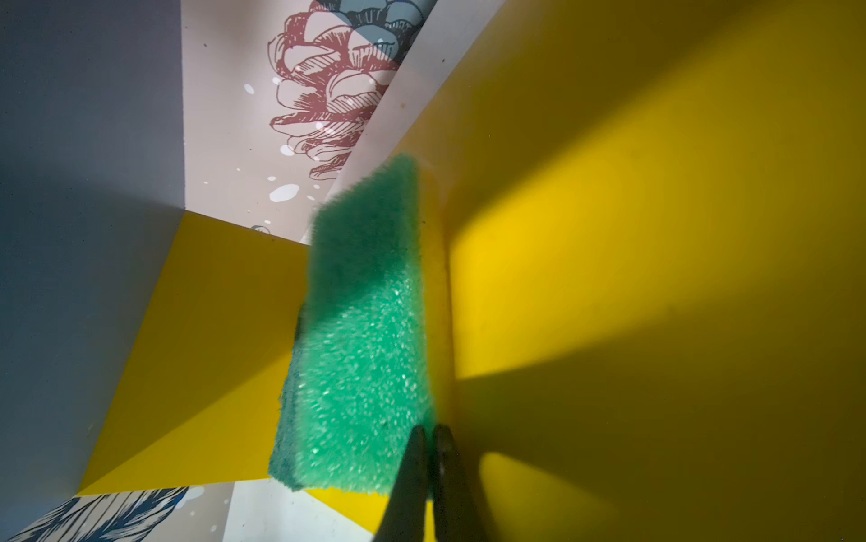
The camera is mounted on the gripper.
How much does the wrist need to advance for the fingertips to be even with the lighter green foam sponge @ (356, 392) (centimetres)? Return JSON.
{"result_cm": 2.0}
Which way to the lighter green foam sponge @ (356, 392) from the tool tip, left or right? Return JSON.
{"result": "left"}
